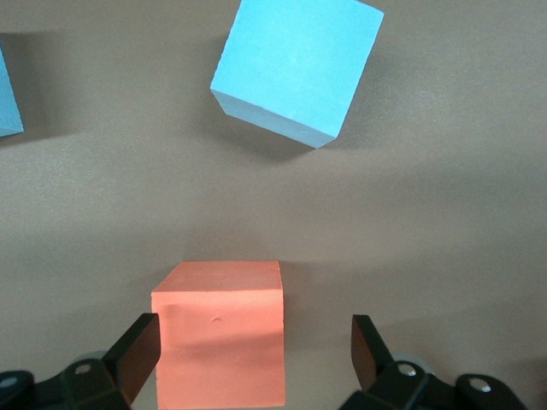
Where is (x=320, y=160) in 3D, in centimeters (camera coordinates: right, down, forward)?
(2.8, -3.0, 20.9)

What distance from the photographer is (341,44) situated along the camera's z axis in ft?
0.476

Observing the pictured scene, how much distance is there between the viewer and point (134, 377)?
12.5 centimetres

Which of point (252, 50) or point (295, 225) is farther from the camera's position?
point (295, 225)

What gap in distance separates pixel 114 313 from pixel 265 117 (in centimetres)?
16.0

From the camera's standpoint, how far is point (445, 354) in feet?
0.734

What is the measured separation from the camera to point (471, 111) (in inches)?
8.20

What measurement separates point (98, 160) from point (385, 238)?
18.9 centimetres

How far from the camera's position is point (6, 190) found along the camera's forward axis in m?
0.205

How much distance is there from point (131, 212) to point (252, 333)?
4.39 inches

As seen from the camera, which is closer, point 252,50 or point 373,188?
point 252,50

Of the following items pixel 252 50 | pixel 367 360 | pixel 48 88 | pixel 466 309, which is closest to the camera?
pixel 367 360

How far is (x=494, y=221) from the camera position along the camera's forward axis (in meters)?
0.215

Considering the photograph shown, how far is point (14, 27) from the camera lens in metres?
0.196

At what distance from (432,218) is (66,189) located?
0.768 ft

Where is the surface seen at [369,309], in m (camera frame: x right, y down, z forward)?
(0.062, 0.067, 0.219)

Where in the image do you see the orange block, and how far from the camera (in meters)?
(221, 336), 0.156 meters

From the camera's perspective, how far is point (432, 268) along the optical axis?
0.217m
